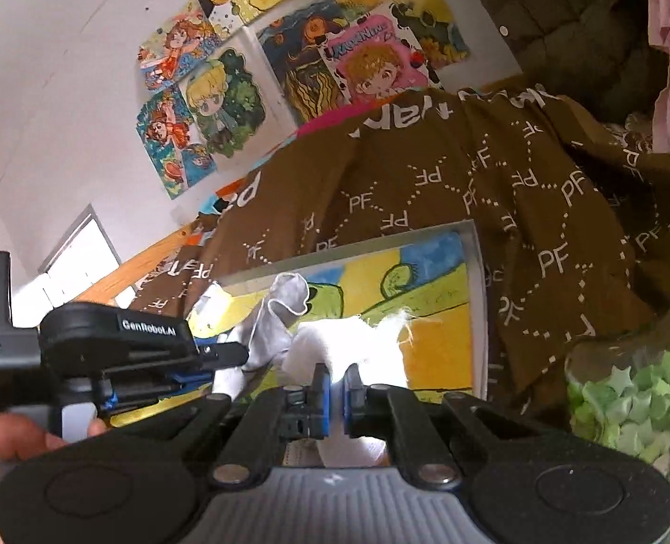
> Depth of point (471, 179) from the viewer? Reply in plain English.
Somewhere near 34.8 cm.
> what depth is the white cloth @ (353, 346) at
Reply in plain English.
That's 14.2 cm.
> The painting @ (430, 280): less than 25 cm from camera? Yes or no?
no
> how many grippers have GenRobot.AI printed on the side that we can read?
Just one.
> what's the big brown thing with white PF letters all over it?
It's a large piece of brown fabric, like a blanket or cover.
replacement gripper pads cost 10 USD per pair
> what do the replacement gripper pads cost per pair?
They cost 10 USD per pair.
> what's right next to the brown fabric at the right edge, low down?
A clear container full of green star-shaped pieces is next to the brown fabric.
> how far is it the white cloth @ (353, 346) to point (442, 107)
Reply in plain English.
My estimate is 45.0 cm.
